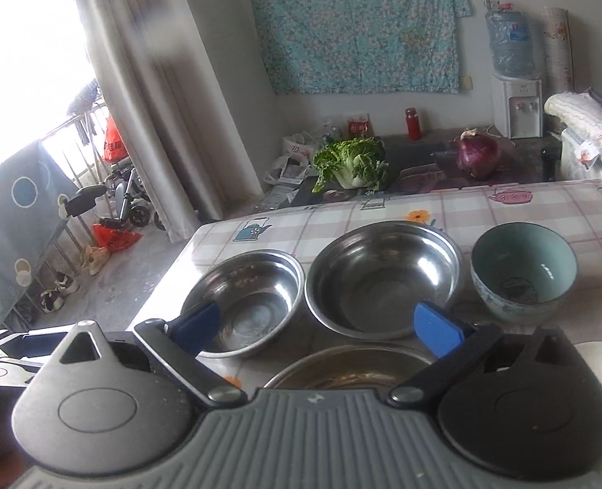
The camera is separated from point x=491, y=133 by 155.6 centimetres.
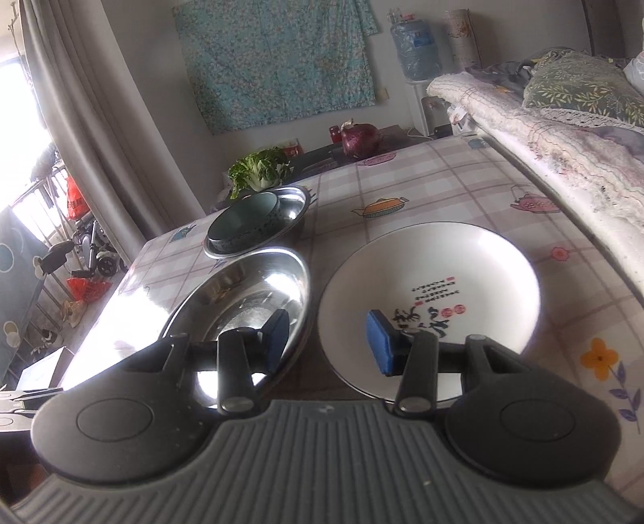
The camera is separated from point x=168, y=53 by 157.5 centimetres.
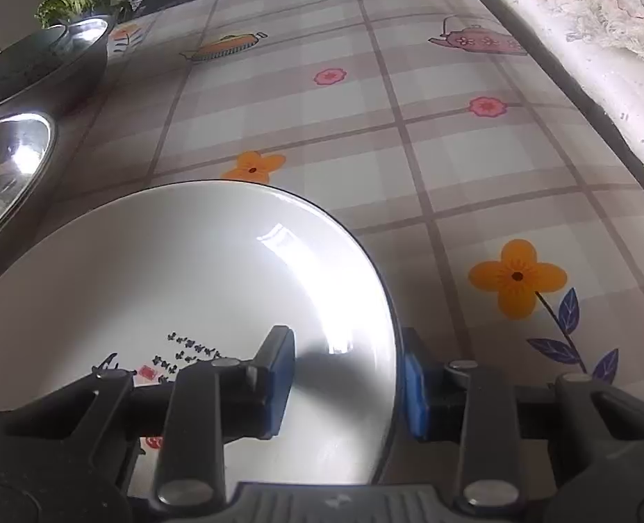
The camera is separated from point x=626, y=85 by 21.9 centimetres.
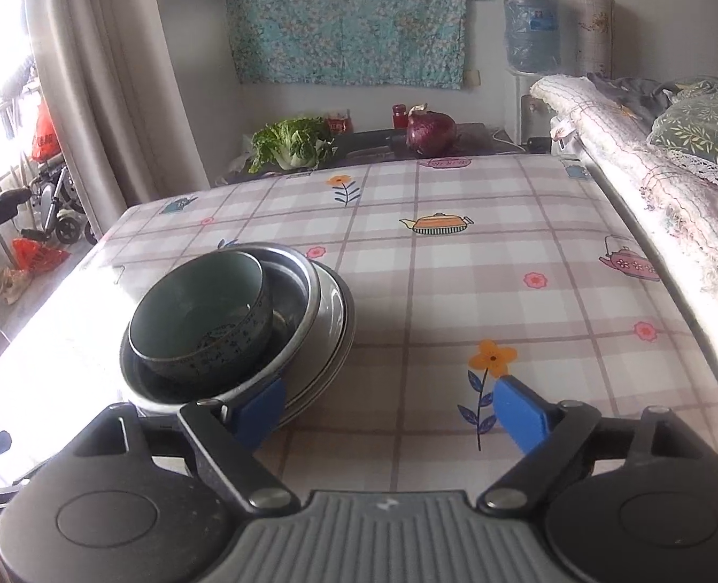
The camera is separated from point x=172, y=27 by 134.7 centimetres.
